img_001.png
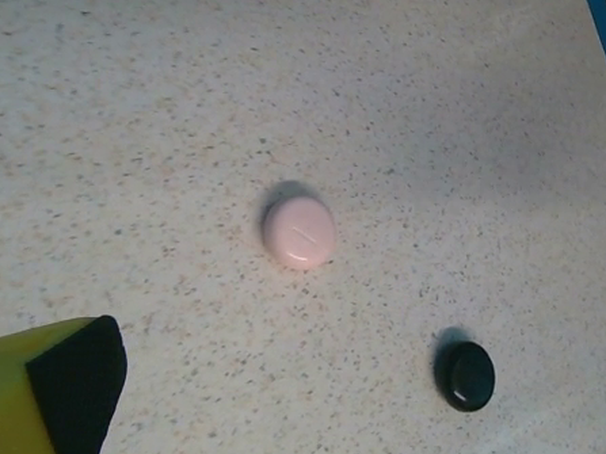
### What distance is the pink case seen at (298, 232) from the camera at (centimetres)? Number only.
33.8

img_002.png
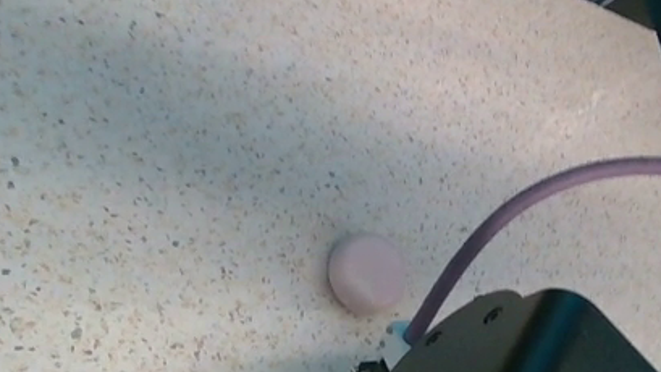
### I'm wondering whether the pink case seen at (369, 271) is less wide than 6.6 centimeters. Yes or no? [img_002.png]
yes

